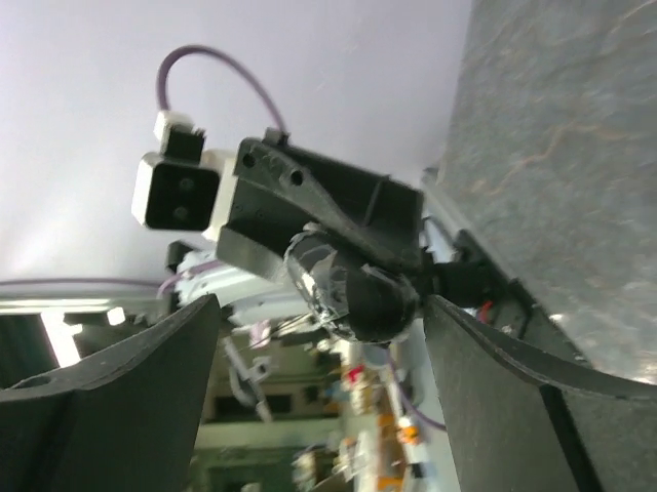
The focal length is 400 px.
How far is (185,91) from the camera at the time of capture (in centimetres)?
67.1

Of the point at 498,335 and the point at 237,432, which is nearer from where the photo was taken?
the point at 498,335

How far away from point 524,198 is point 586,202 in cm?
9.8

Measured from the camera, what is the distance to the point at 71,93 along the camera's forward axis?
2.156 feet

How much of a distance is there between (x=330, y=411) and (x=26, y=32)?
4599 mm

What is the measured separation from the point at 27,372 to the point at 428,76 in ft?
11.572

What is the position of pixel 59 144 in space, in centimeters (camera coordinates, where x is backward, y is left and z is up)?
(-70.0, 47.2, 18.2)

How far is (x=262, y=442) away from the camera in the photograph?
450.8 cm

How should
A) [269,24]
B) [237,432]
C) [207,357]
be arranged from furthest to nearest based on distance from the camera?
1. [237,432]
2. [269,24]
3. [207,357]

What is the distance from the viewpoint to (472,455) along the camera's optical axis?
3.95 inches

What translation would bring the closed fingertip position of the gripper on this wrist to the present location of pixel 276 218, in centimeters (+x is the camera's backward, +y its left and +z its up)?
(-7.7, 2.6, 3.7)

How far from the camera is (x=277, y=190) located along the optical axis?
0.202 metres

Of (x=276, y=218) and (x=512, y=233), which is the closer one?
(x=276, y=218)

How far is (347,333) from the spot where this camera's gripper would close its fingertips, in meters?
0.017

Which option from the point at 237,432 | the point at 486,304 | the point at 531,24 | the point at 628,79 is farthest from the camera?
the point at 237,432

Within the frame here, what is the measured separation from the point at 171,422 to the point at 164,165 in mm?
160

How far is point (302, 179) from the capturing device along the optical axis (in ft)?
0.652

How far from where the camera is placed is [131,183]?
754 millimetres

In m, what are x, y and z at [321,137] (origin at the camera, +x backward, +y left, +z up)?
(-0.731, 0.009, 0.199)

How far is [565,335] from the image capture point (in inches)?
15.19

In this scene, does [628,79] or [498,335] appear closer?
[498,335]

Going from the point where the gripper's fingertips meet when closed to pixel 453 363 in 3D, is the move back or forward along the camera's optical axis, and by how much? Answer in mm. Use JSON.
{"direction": "back", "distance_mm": 35}

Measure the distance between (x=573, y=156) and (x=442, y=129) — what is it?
39.2 centimetres

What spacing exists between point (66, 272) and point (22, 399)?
941 mm

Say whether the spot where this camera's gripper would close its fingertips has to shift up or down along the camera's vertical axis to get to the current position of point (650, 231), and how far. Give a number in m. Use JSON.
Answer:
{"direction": "up", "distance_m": 0.032}

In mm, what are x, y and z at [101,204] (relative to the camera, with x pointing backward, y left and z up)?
(-769, 435, 82)

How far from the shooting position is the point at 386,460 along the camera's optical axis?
2.475 m
